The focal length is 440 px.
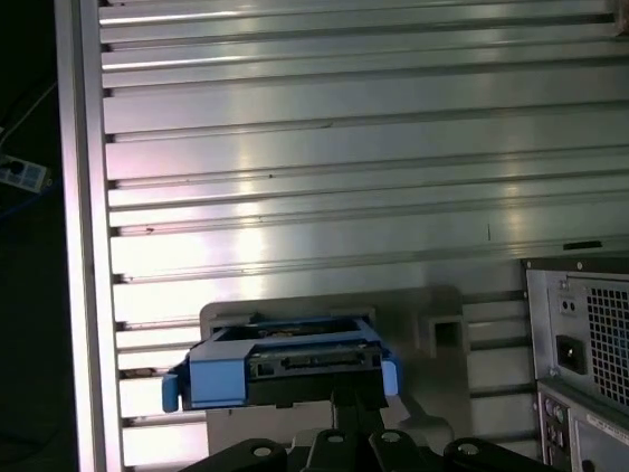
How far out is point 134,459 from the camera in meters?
0.367

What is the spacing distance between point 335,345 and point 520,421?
227mm

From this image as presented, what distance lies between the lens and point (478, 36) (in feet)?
1.253

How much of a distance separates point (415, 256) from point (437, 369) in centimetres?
9.5

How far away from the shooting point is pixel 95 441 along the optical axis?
367 mm

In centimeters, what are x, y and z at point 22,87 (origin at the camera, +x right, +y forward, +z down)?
(-79.8, 122.6, -40.5)

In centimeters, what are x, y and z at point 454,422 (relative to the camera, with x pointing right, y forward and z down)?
(11.6, 36.0, 15.4)

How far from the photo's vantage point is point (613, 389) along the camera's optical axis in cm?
28.0

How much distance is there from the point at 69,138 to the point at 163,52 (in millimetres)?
108

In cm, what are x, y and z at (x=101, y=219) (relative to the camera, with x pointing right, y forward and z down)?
(-17.9, 37.6, -1.4)

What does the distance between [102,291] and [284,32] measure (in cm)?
26.9

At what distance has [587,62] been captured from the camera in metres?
0.381

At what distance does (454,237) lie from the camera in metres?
0.373

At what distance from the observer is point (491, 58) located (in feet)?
1.249

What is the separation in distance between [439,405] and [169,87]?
35.2cm

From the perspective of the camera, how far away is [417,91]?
0.380m

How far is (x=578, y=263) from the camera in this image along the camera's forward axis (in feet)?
0.940

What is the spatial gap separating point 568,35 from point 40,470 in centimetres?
148.2
